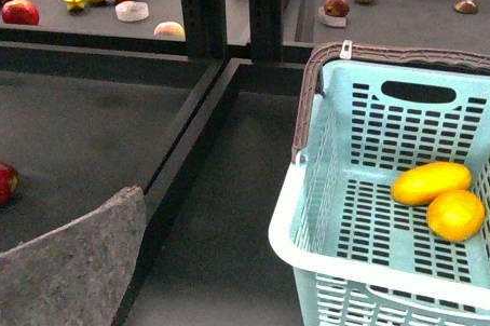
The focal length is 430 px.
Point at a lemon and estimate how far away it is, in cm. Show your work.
Position in the image: (458, 209)
Edges: (437, 234), (475, 195)
Span in the image = √((475 − 437)² + (234 − 195)²) = 54 px
Physical span ≈ 7.5 cm
Depth = focal length × physical span ÷ span in the image = 430 × 7.5 ÷ 54 = 59.7 cm
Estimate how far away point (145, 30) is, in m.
1.274
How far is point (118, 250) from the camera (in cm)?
8.9
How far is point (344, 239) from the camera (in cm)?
60.1
